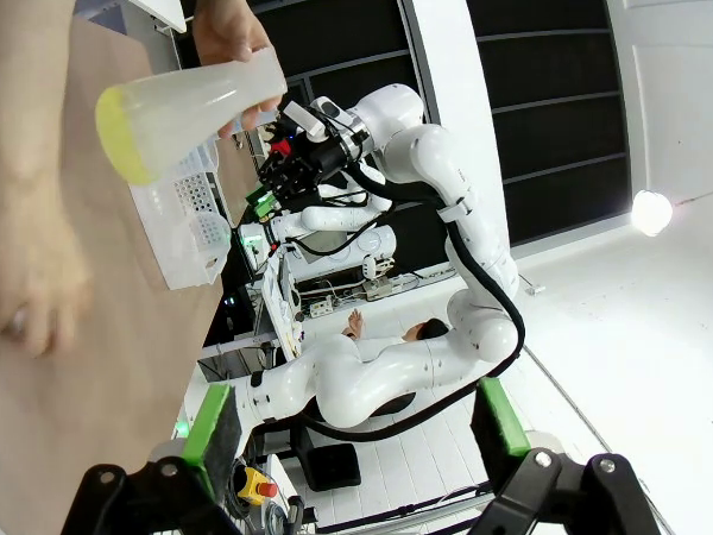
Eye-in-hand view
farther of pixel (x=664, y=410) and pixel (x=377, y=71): pixel (x=377, y=71)
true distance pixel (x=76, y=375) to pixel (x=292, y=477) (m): 2.8
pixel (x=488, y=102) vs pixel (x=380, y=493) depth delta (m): 1.5
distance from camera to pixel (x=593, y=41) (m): 3.9
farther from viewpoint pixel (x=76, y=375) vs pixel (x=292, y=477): pixel (x=292, y=477)
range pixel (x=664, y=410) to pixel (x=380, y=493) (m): 2.1
